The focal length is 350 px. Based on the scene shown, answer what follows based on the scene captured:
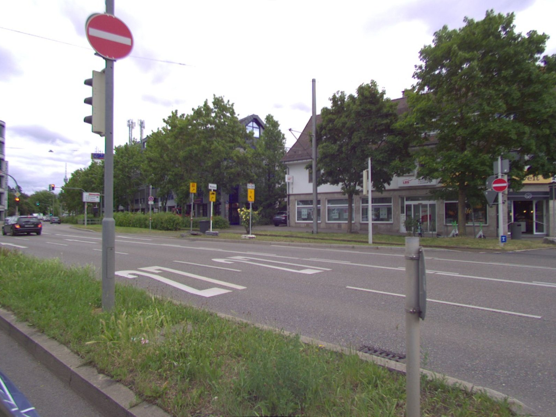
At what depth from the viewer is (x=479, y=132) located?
16.4m

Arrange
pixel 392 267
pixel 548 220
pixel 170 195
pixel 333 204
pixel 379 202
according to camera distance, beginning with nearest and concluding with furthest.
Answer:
pixel 392 267, pixel 548 220, pixel 333 204, pixel 379 202, pixel 170 195

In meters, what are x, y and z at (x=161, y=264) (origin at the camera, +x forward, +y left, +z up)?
(10.25, 3.48, -1.61)

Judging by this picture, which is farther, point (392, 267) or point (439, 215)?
point (439, 215)

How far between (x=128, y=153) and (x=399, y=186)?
1894 inches

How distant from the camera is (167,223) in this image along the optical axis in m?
30.1

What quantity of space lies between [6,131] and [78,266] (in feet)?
272

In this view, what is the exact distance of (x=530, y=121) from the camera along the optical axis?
19.0 meters

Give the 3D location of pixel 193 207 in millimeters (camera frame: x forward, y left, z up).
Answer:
(56762, 13979, 149)

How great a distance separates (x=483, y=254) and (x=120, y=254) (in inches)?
540

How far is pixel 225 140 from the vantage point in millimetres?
35518

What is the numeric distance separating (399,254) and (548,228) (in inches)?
705

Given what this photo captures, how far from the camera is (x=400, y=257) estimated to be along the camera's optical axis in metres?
11.9

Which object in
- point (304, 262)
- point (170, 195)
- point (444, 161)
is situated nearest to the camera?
point (304, 262)

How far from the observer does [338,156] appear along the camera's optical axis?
76.9 ft

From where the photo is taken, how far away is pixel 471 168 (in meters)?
16.9

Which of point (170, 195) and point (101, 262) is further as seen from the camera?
point (170, 195)

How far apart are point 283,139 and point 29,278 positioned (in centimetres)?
3786

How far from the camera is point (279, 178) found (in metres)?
40.7

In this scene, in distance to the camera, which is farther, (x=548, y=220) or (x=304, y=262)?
(x=548, y=220)

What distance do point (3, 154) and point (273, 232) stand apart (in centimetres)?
7222

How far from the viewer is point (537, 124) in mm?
18842

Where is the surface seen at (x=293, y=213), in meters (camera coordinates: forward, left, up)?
(33.62, -1.53, -0.50)
